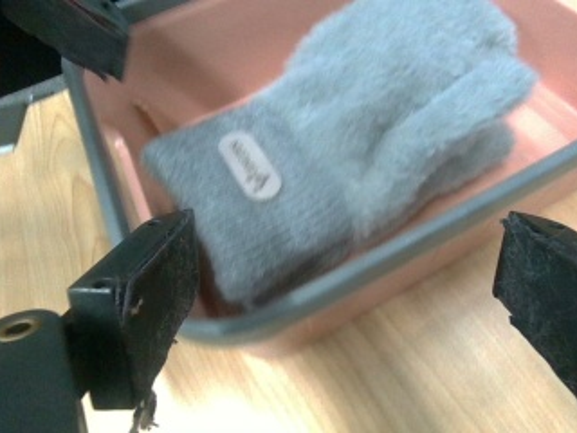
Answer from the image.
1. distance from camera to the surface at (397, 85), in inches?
Approximately 6.8in.
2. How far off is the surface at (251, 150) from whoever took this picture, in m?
Approximately 0.168m.
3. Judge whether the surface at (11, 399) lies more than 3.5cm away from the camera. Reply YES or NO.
YES.
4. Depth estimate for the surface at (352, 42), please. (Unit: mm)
Approximately 185mm.
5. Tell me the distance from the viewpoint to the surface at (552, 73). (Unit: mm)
Approximately 238mm.
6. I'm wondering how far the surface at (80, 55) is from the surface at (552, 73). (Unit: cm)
Approximately 26.1cm.
